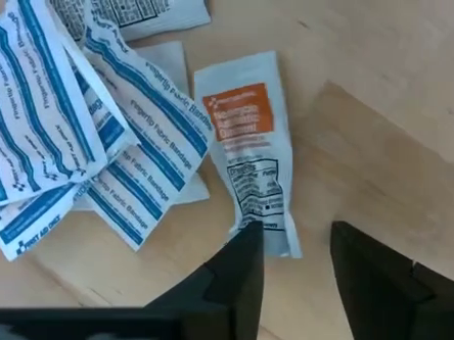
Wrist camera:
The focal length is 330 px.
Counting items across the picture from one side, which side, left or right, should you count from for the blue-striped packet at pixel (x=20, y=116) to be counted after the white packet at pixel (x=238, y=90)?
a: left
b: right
b
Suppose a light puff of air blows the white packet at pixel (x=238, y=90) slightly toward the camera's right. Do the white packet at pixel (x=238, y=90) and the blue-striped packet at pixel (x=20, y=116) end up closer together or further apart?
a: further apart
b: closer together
a
